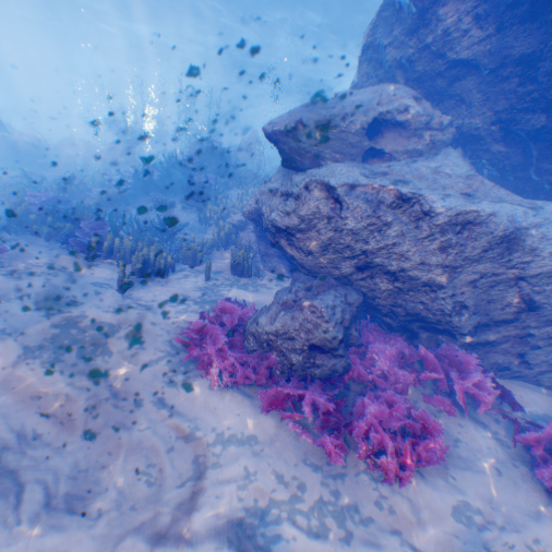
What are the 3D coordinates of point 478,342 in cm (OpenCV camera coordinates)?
(366, 117, 681)

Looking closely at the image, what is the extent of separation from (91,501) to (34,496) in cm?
60

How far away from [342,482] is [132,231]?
978 centimetres

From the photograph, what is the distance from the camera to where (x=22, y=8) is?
32.0 metres

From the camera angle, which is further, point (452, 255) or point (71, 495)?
point (452, 255)

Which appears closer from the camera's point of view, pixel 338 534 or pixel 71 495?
pixel 71 495

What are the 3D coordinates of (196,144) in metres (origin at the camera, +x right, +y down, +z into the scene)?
(-4.82, -7.98, 20.22)

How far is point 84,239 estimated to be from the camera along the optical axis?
9.19 metres

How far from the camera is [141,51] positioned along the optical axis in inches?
1678

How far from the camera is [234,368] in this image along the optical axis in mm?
5890

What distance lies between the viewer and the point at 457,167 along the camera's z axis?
7498 millimetres

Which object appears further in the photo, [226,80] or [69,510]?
[226,80]

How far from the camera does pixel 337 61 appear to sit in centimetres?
3257

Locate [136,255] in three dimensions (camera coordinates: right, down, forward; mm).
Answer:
(-3530, -529, 8539)

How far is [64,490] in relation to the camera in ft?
13.1

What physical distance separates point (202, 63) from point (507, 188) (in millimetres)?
45923

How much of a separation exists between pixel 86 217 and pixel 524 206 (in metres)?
11.0

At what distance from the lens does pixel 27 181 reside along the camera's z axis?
13829mm

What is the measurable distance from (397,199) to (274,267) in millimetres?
4544

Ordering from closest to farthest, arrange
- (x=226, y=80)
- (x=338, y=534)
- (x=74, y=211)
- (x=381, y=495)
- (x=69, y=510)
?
(x=69, y=510)
(x=338, y=534)
(x=381, y=495)
(x=74, y=211)
(x=226, y=80)

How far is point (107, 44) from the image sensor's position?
136ft

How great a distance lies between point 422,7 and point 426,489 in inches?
343

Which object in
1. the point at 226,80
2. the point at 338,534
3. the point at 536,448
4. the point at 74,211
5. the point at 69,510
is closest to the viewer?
the point at 69,510
